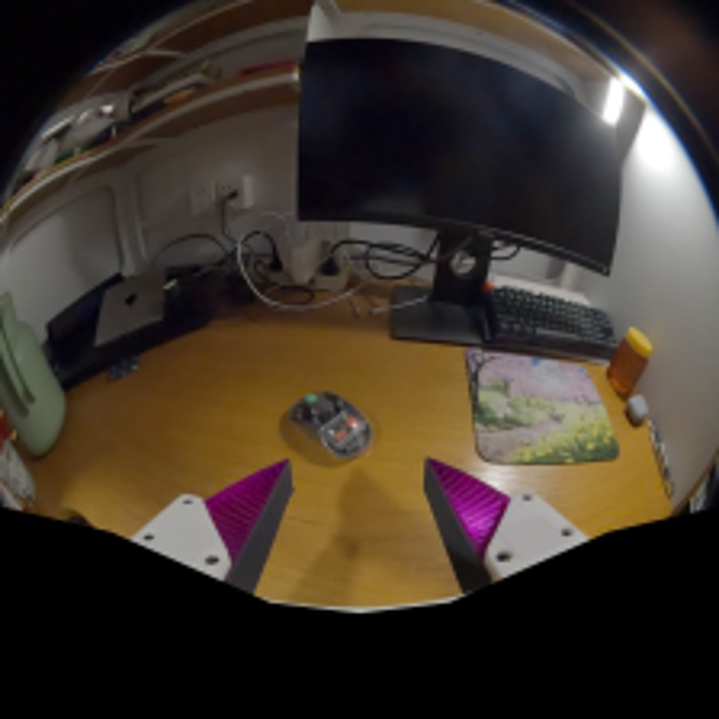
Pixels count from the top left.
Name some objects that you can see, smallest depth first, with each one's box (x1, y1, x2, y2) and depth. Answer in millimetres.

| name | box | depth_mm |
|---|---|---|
| transparent computer mouse | [289, 392, 372, 459] | 294 |
| floral mouse pad | [465, 350, 619, 465] | 338 |
| black keyboard | [488, 286, 616, 360] | 420 |
| white wall outlet | [215, 177, 254, 212] | 519 |
| white wall outlet | [189, 183, 215, 218] | 530 |

